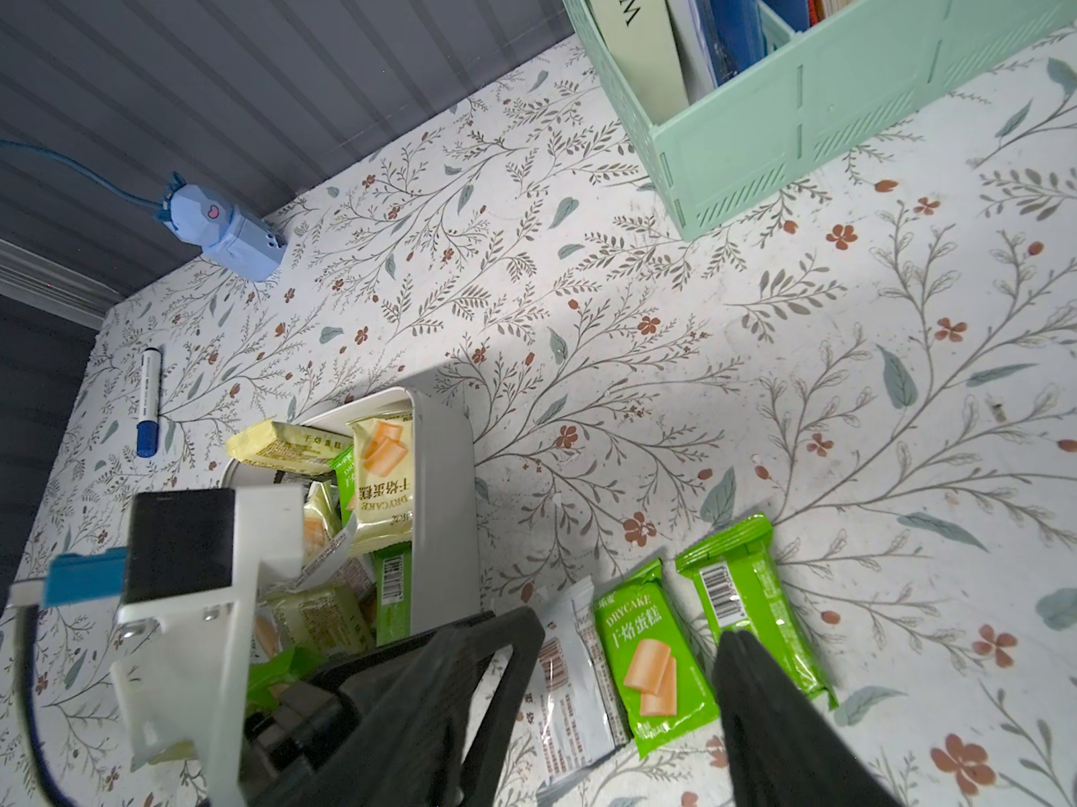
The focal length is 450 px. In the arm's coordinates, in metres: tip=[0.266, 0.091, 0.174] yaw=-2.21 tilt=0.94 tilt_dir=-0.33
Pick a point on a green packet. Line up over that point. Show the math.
Green packet: at (665, 690)
Where the gripper would land: (723, 629)
Gap right in the picture: about -0.029 m
Gap up in the picture: about -0.026 m
Picture right, in the arm's axes = (cos(yaw), sin(yaw)) = (cos(-2.21), sin(-2.21)) = (-0.597, -0.803)
Picture up, in the arm's axes = (-sin(yaw), cos(yaw)) = (0.803, -0.597)
Move = gap right * picture right + gap up * picture up = -0.029 * (-0.597, -0.803) + (-0.026) * (0.803, -0.597) = (-0.004, 0.039) m
New position = tip + move = (0.266, 0.091) + (-0.004, 0.039) = (0.262, 0.130) m
Distance to move = sqrt((-0.004)^2 + 0.039^2) = 0.039 m
Already lined up (within 0.02 m)? 0.039 >= 0.02, so no
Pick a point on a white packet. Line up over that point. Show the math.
White packet: at (571, 704)
Where the gripper would land: (723, 629)
Gap right in the picture: about -0.086 m
Gap up in the picture: about -0.037 m
Picture right, in the arm's axes = (cos(yaw), sin(yaw)) = (cos(-2.21), sin(-2.21)) = (-0.597, -0.803)
Picture up, in the arm's axes = (-sin(yaw), cos(yaw)) = (0.803, -0.597)
Move = gap right * picture right + gap up * picture up = -0.086 * (-0.597, -0.803) + (-0.037) * (0.803, -0.597) = (0.022, 0.091) m
New position = tip + move = (0.266, 0.091) + (0.022, 0.091) = (0.288, 0.182) m
Distance to move = sqrt(0.022^2 + 0.091^2) = 0.094 m
Already lined up (within 0.02 m)? 0.094 >= 0.02, so no
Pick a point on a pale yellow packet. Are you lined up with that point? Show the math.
Pale yellow packet: at (382, 432)
Where the gripper would land: (723, 629)
Gap right in the picture: about -0.196 m
Gap up in the picture: about 0.104 m
Picture right, in the arm's axes = (cos(yaw), sin(yaw)) = (cos(-2.21), sin(-2.21)) = (-0.597, -0.803)
Picture up, in the arm's axes = (-sin(yaw), cos(yaw)) = (0.803, -0.597)
Move = gap right * picture right + gap up * picture up = -0.196 * (-0.597, -0.803) + 0.104 * (0.803, -0.597) = (0.201, 0.095) m
New position = tip + move = (0.266, 0.091) + (0.201, 0.095) = (0.467, 0.186) m
Distance to move = sqrt(0.201^2 + 0.095^2) = 0.222 m
Lined up (within 0.02 m)? 0.222 >= 0.02, so no
